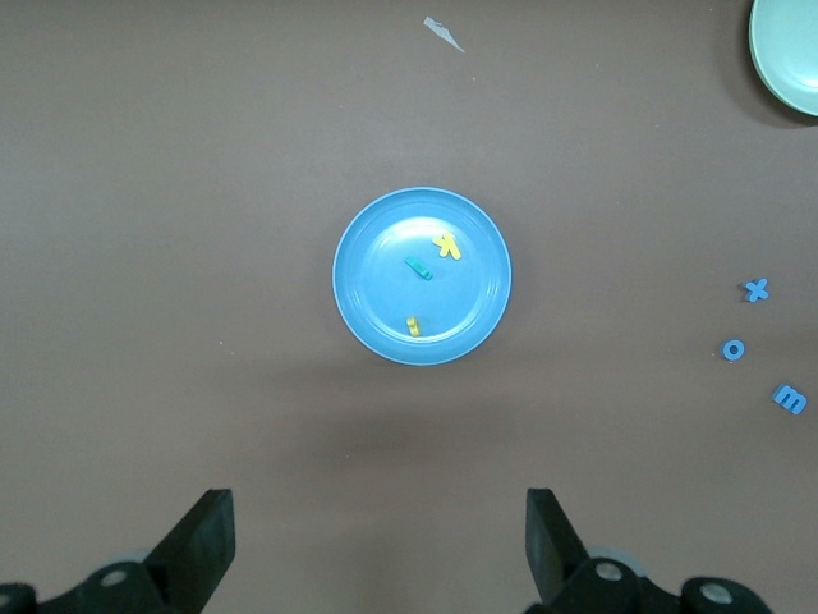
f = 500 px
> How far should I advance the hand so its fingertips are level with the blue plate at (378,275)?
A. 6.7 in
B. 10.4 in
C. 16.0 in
C
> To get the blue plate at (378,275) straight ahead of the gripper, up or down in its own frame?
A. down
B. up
B
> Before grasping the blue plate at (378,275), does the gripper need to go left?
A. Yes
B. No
A
